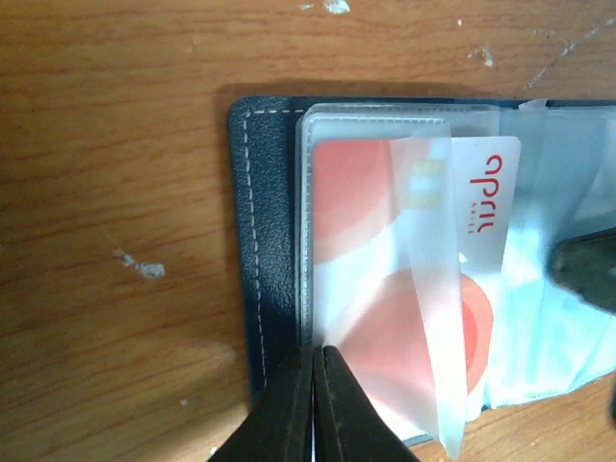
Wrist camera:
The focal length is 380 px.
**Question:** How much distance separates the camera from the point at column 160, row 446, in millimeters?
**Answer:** Roughly 89mm

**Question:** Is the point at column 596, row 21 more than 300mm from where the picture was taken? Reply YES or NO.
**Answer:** NO

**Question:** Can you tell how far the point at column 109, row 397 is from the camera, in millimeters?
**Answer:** Roughly 82mm

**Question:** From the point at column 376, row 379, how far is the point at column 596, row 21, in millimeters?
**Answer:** Roughly 135mm

